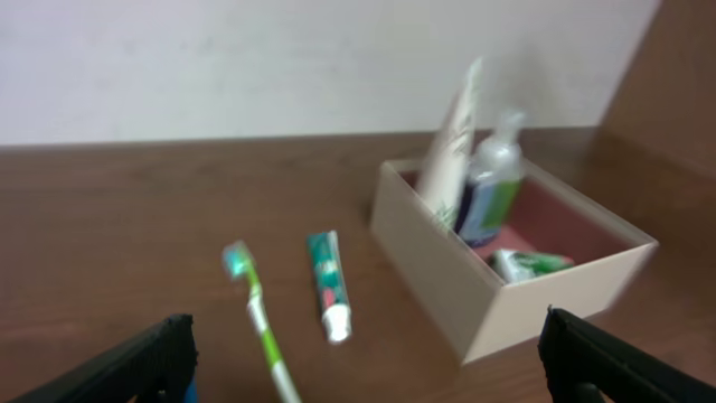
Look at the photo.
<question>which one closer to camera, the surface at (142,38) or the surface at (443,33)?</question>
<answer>the surface at (142,38)</answer>
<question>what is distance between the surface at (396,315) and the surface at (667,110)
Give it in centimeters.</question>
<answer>89.2cm</answer>
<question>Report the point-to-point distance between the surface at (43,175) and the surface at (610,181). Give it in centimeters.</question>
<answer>88.6cm</answer>
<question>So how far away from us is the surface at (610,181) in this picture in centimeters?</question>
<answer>67.1cm</answer>
